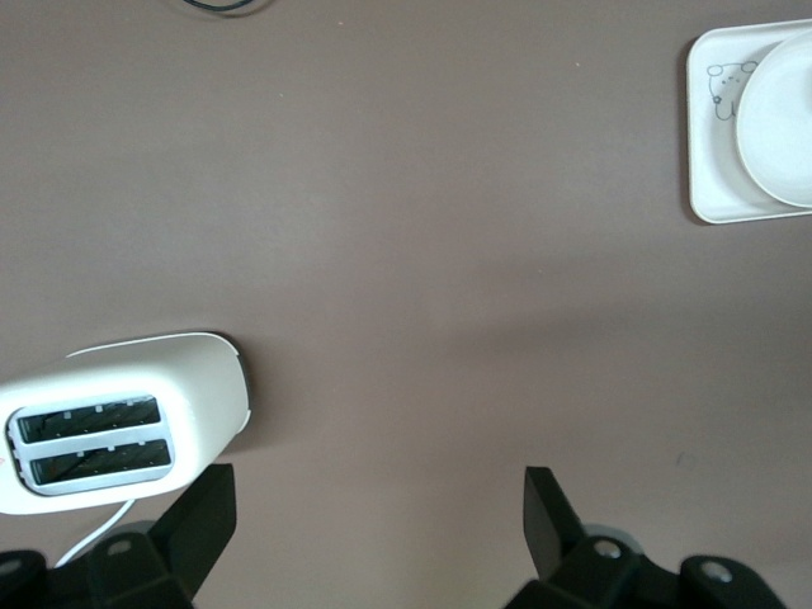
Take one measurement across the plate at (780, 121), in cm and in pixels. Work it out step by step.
True span ≈ 16.7 cm
Opposite edges: (773, 50), (773, 197)
Apparent span = 197 - 50 = 147 px
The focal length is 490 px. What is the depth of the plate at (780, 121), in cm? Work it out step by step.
Depth = focal length · true span / apparent span = 490 · 16.7 / 147 = 55.7 cm
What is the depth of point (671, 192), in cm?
59.5
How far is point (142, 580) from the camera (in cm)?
9.3
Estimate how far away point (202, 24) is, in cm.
54.7
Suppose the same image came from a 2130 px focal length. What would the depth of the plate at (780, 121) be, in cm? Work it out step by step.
Depth = focal length · true span / apparent span = 2130 · 16.7 / 147 = 242.0 cm
